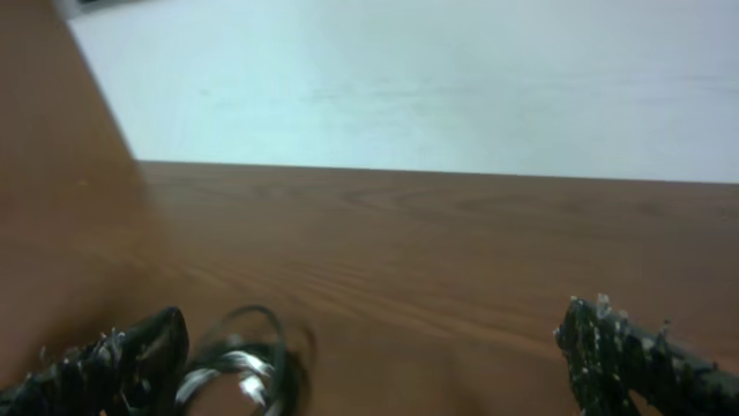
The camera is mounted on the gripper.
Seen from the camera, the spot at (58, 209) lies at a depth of 788 mm.
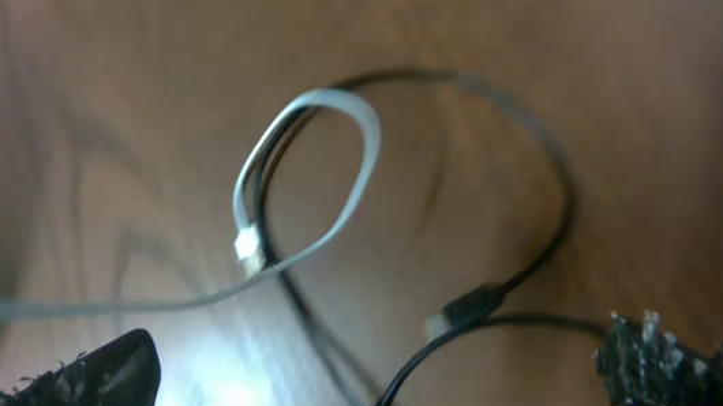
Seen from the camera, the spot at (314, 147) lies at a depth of 289 mm.
